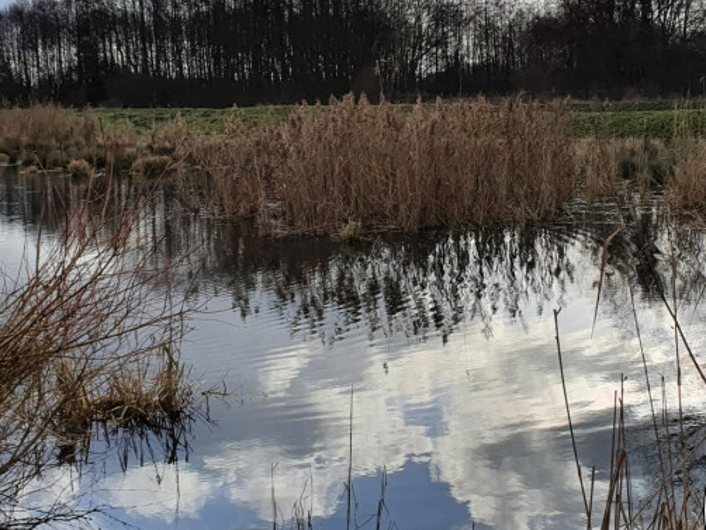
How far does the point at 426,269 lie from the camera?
7.77 m

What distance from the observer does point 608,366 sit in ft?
15.9

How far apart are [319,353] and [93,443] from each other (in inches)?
61.9

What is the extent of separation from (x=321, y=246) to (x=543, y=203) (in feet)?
7.89

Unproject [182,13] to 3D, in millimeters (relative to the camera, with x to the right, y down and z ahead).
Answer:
(-10046, -14833, 56217)

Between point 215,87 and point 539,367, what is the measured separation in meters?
46.1

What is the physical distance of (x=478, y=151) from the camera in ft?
31.4

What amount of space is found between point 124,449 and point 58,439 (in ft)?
0.88

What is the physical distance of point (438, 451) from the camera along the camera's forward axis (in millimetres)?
3818

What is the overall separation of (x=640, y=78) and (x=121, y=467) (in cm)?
3070

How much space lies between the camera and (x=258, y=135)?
11.9 m

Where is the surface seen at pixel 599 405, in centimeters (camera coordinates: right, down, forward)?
(110, 63, 421)

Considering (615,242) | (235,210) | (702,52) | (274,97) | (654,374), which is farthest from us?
(274,97)

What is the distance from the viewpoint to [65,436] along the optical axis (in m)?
3.96

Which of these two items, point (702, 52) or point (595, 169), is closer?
point (595, 169)

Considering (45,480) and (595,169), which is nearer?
(45,480)

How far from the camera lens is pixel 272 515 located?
132 inches

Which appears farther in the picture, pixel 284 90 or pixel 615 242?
pixel 284 90

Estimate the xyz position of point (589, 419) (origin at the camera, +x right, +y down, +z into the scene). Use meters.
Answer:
(1.02, 0.66, 4.06)

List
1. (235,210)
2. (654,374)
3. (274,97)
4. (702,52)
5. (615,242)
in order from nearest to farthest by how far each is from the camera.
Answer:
(654,374)
(615,242)
(235,210)
(702,52)
(274,97)

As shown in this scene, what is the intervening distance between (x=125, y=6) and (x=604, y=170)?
2083 inches

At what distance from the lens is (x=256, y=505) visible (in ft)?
11.3

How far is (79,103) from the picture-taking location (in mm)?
48223
